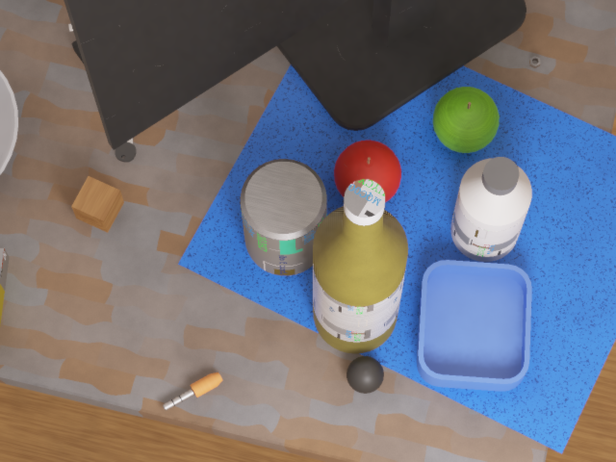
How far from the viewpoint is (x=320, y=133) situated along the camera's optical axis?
5.123ft

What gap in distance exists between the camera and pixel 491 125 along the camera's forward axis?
4.967 ft

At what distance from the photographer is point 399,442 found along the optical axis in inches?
57.77

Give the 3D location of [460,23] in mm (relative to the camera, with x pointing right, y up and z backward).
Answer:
(145, 197, -1586)

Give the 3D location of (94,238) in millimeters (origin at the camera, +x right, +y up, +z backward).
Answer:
(-195, -7, -1530)

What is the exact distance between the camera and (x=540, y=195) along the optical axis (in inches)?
60.64

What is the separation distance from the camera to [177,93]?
143.6cm

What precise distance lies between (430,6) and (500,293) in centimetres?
27.7

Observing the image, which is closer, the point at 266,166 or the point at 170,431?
the point at 266,166

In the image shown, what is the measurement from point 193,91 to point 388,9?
0.197 m

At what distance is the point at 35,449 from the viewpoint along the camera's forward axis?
208.5 cm

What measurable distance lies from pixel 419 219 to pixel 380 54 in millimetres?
166

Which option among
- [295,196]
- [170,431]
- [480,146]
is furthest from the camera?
[170,431]

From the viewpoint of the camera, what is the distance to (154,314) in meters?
1.506

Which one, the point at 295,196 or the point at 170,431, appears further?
the point at 170,431

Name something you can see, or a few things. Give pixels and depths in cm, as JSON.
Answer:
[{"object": "plug", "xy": [196, 389], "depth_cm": 147.0}, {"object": "can", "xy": [282, 215], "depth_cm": 141.9}]

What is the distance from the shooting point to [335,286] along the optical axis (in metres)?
1.318

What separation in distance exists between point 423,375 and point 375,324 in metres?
0.089
